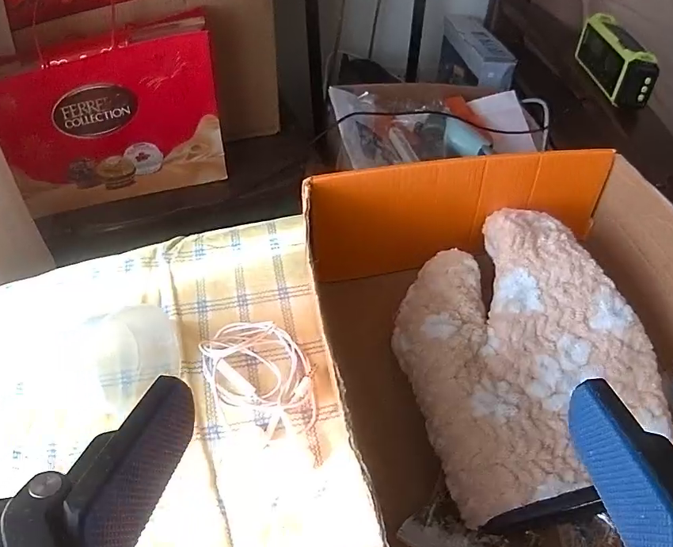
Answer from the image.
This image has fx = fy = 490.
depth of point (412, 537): 233 mm
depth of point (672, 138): 538 mm
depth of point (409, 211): 315 mm
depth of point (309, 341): 323 mm
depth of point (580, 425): 100 mm
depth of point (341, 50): 998 mm
